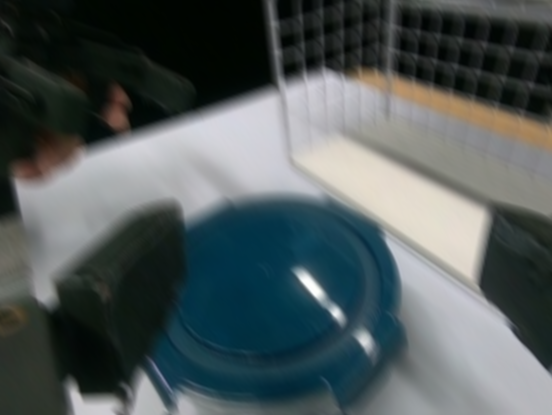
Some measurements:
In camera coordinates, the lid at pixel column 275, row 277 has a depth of 213 millimetres.
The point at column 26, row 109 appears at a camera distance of 177 millimetres.
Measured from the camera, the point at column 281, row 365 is 172 millimetres away.
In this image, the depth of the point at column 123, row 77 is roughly 262 millimetres.
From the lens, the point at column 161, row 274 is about 83 millimetres away.
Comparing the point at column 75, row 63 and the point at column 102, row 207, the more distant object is the point at column 102, row 207.
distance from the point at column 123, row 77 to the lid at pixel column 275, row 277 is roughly 174 millimetres
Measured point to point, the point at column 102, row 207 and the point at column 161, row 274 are 364 millimetres apart.
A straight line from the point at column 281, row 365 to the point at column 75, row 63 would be 223 millimetres long.
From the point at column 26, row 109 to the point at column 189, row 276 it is 116 millimetres.
